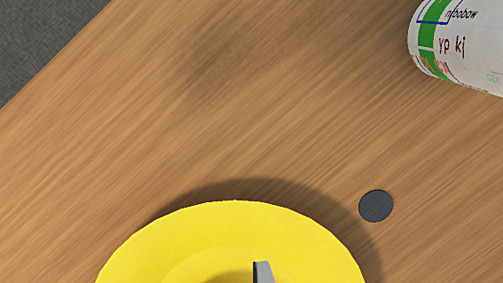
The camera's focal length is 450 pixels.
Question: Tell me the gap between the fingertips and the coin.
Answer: ~19.9 cm

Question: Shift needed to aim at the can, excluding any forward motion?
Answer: 15.0 cm right, 8.0 cm up

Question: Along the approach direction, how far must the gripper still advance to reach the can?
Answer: ~6.7 cm

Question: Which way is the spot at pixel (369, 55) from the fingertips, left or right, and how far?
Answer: 12.4 cm right

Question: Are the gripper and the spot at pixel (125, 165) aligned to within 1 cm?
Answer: no

